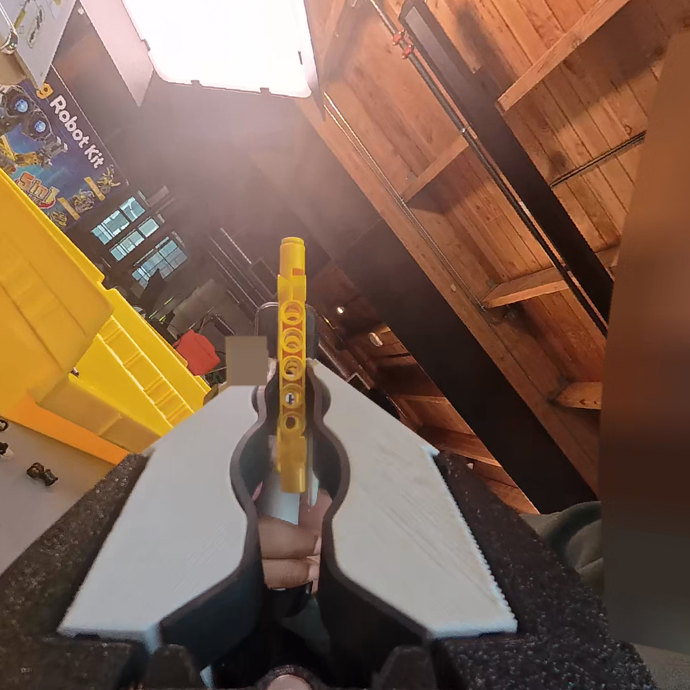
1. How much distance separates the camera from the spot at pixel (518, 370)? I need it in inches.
approx. 180.1 inches
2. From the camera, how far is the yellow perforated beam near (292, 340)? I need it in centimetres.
approx. 13.5 centimetres
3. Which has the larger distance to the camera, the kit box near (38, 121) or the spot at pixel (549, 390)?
the spot at pixel (549, 390)
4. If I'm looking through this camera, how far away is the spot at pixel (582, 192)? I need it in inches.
approx. 131.2 inches
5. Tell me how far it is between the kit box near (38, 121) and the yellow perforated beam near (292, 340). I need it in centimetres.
approx. 61.6 centimetres
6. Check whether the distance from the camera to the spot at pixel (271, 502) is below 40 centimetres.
yes
